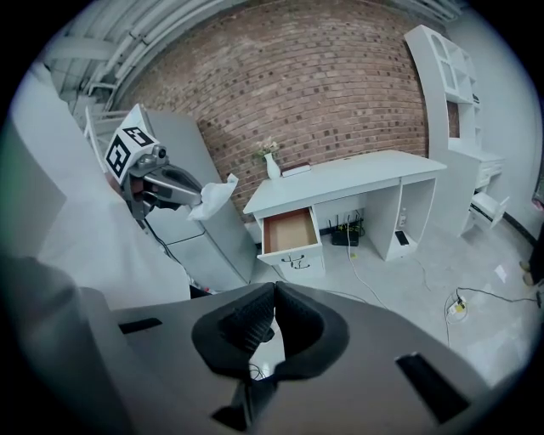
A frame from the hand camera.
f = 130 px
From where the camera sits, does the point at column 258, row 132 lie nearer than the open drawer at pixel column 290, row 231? no
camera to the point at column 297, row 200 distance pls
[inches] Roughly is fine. 26 in
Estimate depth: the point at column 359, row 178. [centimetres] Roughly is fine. 62 cm
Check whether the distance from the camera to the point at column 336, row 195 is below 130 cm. yes
